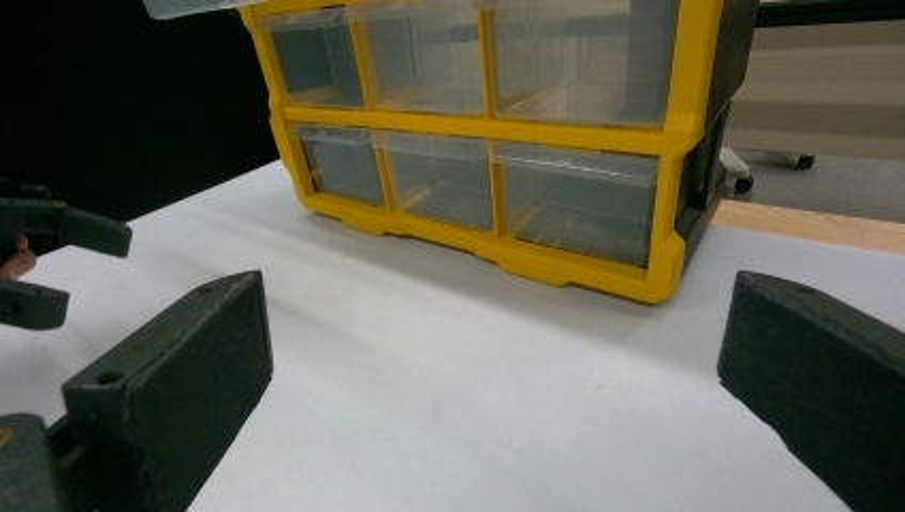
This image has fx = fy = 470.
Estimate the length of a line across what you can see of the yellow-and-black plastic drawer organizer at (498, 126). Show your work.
Actual size ≈ 40.5 cm
Opposite edges: (280, 151), (718, 151)
Size in pixels = 718 - 280 = 438 px
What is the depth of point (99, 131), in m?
0.948
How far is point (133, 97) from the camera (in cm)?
97.8
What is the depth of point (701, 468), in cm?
21.1
